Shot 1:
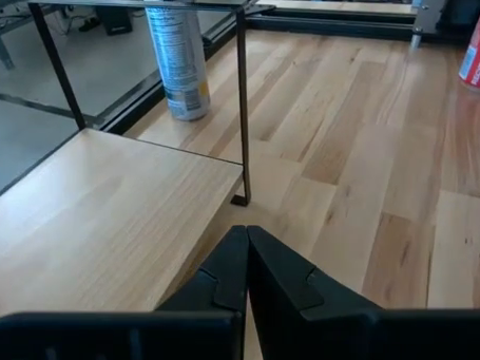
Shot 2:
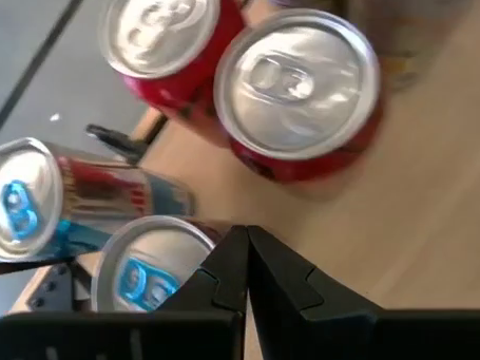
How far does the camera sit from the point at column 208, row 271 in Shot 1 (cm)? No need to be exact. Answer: 7 centimetres
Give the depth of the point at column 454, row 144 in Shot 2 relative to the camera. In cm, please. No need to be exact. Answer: 21 centimetres
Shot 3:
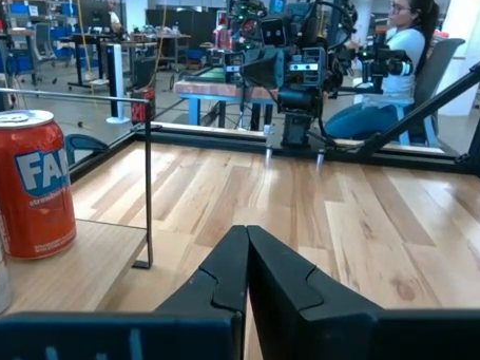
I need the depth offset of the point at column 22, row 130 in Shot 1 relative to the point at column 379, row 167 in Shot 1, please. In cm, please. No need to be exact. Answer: 175 centimetres
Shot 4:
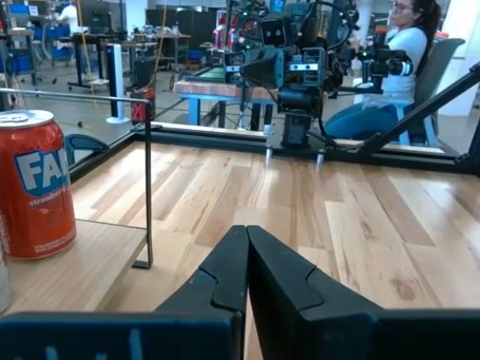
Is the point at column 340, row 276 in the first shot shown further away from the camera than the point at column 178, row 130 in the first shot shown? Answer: nope
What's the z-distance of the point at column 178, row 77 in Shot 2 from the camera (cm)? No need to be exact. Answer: 14 centimetres
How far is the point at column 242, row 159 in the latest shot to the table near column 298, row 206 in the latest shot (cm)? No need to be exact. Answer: 22 centimetres
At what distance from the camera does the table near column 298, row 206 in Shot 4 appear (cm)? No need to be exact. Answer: 53 centimetres
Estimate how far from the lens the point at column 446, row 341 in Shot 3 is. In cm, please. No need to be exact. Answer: 4 centimetres
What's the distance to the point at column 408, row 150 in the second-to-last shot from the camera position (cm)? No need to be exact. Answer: 78 centimetres
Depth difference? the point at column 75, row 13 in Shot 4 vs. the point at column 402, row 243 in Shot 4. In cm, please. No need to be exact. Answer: 363 centimetres
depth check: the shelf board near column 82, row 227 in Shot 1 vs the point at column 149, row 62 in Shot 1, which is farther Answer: the point at column 149, row 62 in Shot 1
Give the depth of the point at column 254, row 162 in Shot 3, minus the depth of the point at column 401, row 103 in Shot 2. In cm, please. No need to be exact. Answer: 48 centimetres
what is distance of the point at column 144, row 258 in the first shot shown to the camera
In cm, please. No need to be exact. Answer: 24 centimetres
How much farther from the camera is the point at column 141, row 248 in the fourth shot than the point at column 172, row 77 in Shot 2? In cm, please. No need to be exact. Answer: 20 centimetres
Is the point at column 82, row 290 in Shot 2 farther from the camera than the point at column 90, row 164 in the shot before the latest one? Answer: nope
